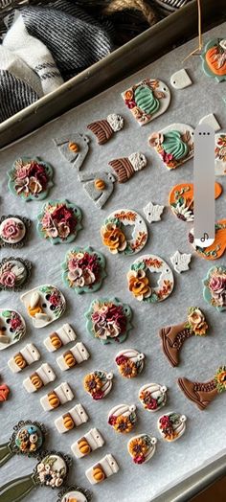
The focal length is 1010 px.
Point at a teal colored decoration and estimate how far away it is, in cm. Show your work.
Location: (83, 269)
Opposite edges: (83, 247), (84, 292)
Apparent span = √((84 − 83)² + (292 − 247)²) = 45 px
Real span ≈ 3.4 cm
Depth = focal length × real span / apparent span = 1010 × 3.4 / 45 = 76.3 cm
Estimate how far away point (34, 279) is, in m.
0.766
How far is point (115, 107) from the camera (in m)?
0.782
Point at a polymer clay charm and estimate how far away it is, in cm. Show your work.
Location: (182, 333)
Opposite edges: (165, 354), (202, 312)
Apparent span = √((202 − 165)² + (354 − 312)²) = 56 px
Real span ≈ 4.3 cm
Depth = focal length × real span / apparent span = 1010 × 4.3 / 56 = 77.6 cm
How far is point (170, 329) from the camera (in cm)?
76.3
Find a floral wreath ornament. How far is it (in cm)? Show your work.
Location: (144, 281)
Opposite edges: (142, 256), (158, 301)
Apparent span = √((158 − 142)² + (301 − 256)²) = 48 px
Real span ≈ 3.6 cm
Depth = focal length × real span / apparent span = 1010 × 3.6 / 48 = 75.8 cm
